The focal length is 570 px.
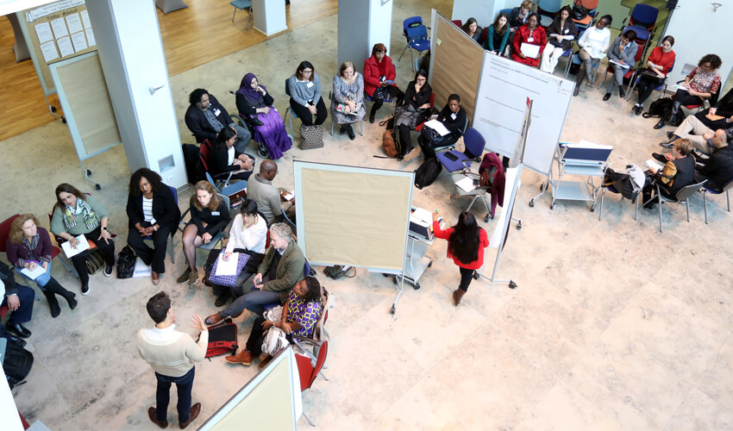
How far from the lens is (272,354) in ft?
18.0

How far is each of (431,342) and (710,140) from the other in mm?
5213

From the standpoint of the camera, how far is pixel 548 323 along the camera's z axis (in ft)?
21.1

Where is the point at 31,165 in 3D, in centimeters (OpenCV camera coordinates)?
(-476, -72, 815)

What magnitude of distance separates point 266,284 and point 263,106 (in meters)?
3.54

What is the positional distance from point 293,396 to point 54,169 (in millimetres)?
5912

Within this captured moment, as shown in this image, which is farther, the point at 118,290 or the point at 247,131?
the point at 247,131

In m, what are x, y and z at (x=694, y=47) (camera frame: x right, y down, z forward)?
(5.67, -2.90, 9.91)

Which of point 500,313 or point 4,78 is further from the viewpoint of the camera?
point 4,78

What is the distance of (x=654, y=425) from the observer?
5570 millimetres

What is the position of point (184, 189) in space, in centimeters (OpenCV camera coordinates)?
(-252, -36, 793)

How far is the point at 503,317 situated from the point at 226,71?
671 centimetres

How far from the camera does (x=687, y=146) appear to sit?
7.38 m

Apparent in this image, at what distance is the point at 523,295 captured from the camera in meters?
6.75

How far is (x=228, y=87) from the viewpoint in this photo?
986 cm

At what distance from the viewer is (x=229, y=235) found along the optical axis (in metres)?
6.35

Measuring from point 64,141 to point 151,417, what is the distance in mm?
5051

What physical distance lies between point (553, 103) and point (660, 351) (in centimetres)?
318

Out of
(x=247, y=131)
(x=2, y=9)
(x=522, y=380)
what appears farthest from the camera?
(x=247, y=131)

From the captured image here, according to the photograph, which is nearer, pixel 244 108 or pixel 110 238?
pixel 110 238

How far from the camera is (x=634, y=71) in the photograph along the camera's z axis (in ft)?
33.6

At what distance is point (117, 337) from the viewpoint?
20.0 feet

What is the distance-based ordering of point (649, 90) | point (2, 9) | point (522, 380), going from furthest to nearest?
point (649, 90) > point (522, 380) > point (2, 9)
